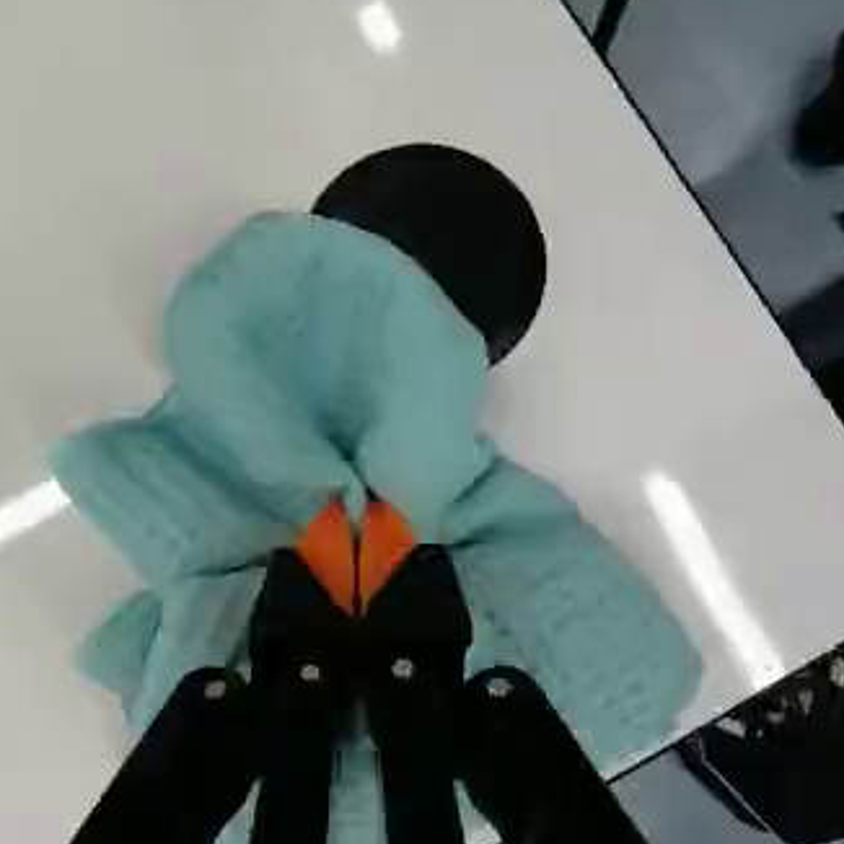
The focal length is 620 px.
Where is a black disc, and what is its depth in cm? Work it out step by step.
Pixel: (464, 231)
Opposite edges: (365, 156), (539, 303)
Apparent span = √((539 − 365)² + (303 − 156)²) = 228 px
Physical span ≈ 8.3 cm
Distance = focal length × physical span / apparent span = 620 × 8.3 / 228 = 22.6 cm
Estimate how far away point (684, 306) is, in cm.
22.0
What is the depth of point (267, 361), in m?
0.20
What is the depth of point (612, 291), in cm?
22.2
